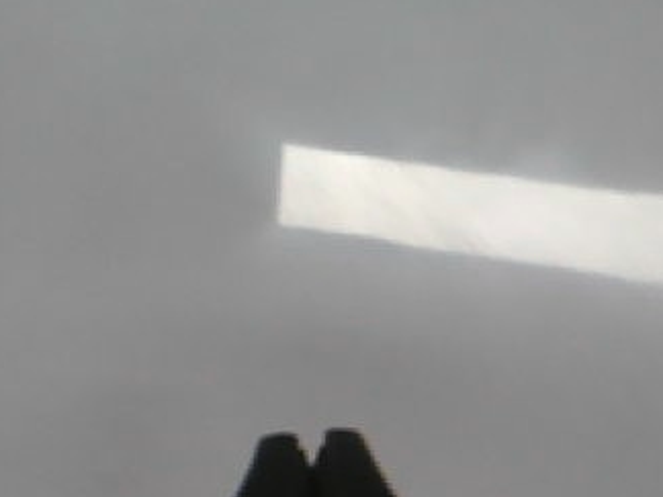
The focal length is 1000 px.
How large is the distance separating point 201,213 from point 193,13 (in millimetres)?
50

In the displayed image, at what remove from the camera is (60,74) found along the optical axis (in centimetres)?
22.2

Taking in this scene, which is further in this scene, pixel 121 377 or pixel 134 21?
pixel 134 21

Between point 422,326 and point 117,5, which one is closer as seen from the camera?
point 422,326

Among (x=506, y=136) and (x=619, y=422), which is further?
(x=506, y=136)

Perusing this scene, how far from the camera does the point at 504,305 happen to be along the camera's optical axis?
0.201m

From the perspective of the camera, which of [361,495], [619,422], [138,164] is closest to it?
[361,495]

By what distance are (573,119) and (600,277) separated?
1.42 inches

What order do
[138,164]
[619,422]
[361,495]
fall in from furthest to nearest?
[138,164] > [619,422] > [361,495]

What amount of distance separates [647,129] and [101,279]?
0.391 ft

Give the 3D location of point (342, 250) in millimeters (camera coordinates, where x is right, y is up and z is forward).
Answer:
(2, 0, 206)

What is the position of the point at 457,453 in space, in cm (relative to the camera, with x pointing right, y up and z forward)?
(2.4, -3.9, 19.1)

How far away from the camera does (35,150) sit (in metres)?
0.215

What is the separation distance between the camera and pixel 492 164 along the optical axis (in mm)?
212

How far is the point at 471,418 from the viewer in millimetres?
193

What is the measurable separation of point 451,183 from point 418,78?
0.026 m

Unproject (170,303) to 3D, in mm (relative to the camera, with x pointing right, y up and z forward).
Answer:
(-33, -11, 203)

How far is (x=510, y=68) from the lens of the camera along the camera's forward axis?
0.724 ft

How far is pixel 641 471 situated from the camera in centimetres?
18.9

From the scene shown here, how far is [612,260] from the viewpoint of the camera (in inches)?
8.04

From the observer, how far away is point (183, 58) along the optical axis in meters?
0.223

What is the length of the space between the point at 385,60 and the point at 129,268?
0.073 meters

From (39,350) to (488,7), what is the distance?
4.84 inches
